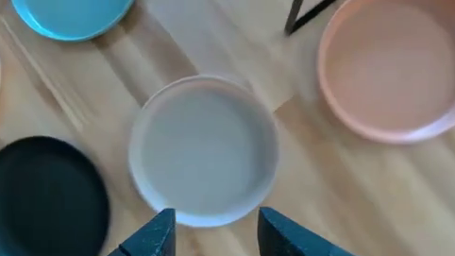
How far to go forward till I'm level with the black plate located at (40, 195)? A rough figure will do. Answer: Approximately 0.29 m.
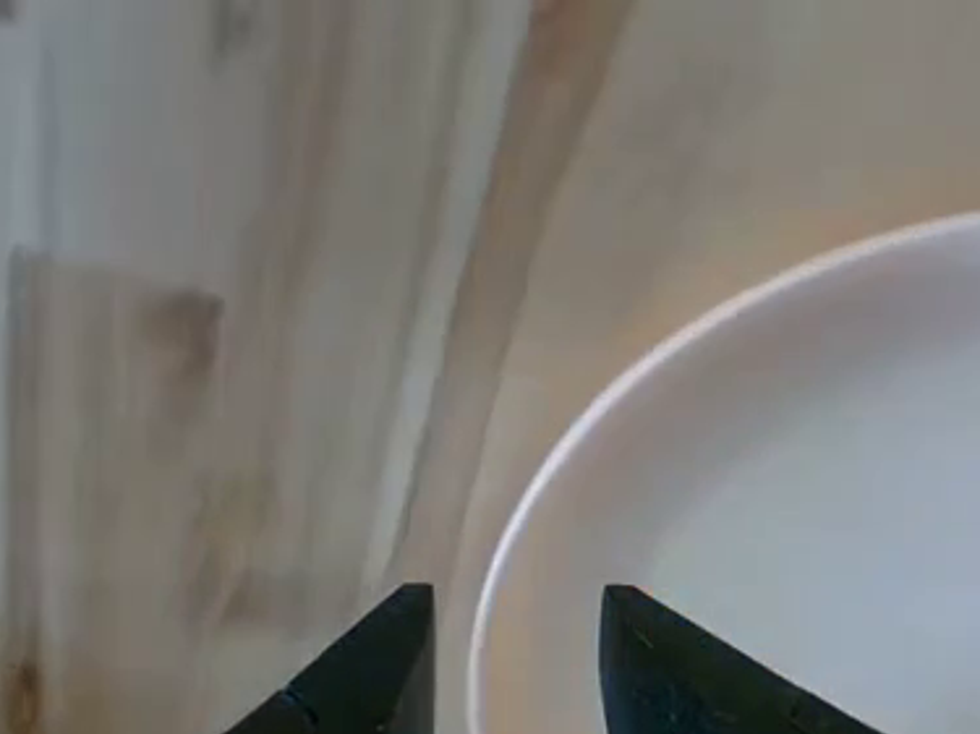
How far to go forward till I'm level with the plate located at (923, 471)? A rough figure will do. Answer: Approximately 0.06 m.
